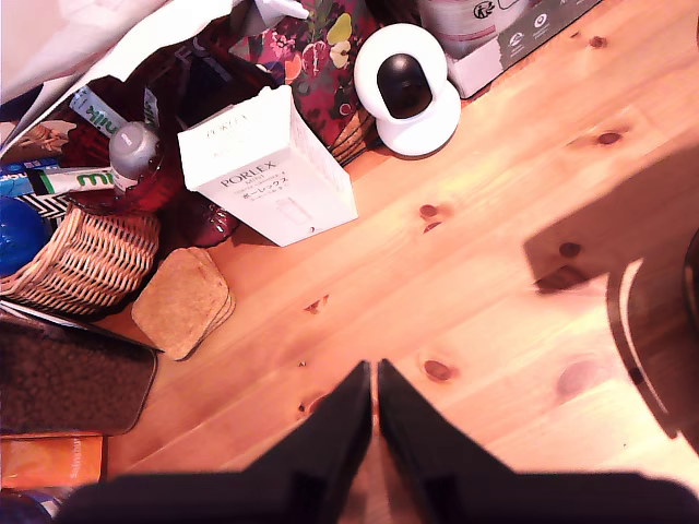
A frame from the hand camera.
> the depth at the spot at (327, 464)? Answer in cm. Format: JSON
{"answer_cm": 8}
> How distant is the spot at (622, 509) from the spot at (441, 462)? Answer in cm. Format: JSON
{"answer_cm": 3}
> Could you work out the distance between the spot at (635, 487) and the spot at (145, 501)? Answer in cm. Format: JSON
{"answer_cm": 5}
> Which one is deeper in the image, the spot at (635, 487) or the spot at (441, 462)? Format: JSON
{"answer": "spot at (441, 462)"}
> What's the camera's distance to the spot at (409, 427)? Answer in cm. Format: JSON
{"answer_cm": 9}
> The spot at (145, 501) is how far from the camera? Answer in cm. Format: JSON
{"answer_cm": 5}
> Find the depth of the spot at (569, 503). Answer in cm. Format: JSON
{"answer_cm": 5}
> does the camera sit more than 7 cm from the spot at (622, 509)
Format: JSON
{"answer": false}
